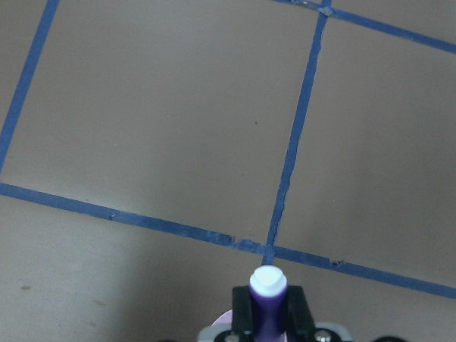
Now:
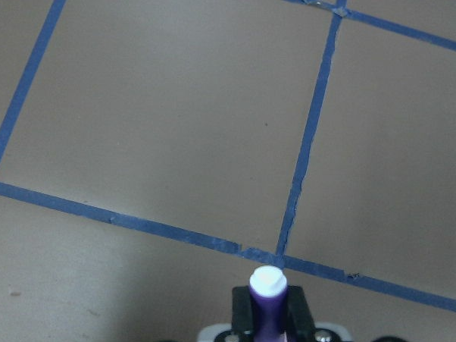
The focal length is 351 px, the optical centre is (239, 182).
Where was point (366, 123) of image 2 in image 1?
[351, 119]
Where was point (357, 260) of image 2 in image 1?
[342, 249]
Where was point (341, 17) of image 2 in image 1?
[326, 16]
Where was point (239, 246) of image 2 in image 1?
[232, 238]
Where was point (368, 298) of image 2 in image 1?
[351, 283]
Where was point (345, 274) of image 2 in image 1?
[330, 262]
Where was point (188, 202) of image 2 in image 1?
[184, 199]
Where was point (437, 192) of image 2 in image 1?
[416, 184]
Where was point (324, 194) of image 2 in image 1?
[311, 188]
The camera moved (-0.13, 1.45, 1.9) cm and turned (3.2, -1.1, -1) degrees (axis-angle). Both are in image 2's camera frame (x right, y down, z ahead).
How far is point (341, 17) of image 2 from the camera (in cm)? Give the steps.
In image 1: (326, 16)
Lens distortion: small
Corrected for the turn = (326, 16) rotated by (-3.2, 1.1, 1) degrees = (334, 40)
Parallax in y = 40 - 17 = 23 px
Pixels from centre = 40 - 182 = -142 px
Depth = (focal length * move down - pixels from centre * move ahead) / parallax = (351 * 1.45 - (-142) * 1.9) / 23 = (508.95 - (-269.8)) / 23 = 778.75 / 23 = 33.9 cm
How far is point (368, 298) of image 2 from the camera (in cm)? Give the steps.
In image 1: (351, 283)
Lens distortion: small
Corrected for the turn = (351, 283) rotated by (-3.2, 1.1, 1) degrees = (359, 307)
Parallax in x = 359 - 368 = -9 px, too small to triangulate
Depth by eye ~ 28.9 cm
